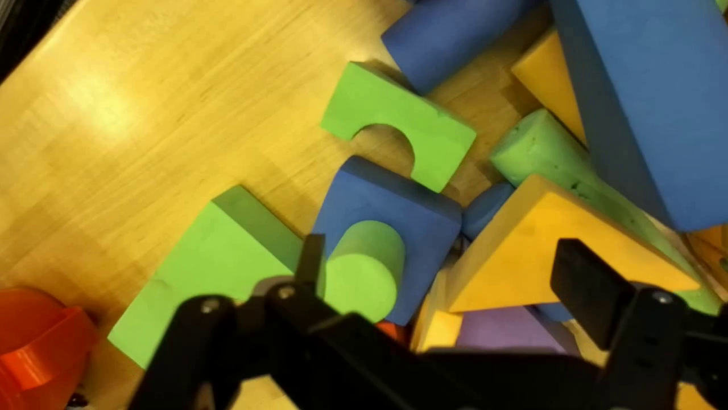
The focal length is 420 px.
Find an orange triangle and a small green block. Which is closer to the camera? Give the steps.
Orange triangle: at (529, 257), depth ≈ 17.8 cm
Small green block: at (409, 114), depth ≈ 21.0 cm
Compare the depths: 17.8 < 21.0
Answer: orange triangle
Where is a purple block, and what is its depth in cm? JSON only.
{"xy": [507, 327], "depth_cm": 24.0}
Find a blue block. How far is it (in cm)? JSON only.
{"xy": [393, 217], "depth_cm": 22.9}
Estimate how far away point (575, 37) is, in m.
0.165
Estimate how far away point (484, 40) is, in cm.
19.6
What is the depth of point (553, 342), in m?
0.238
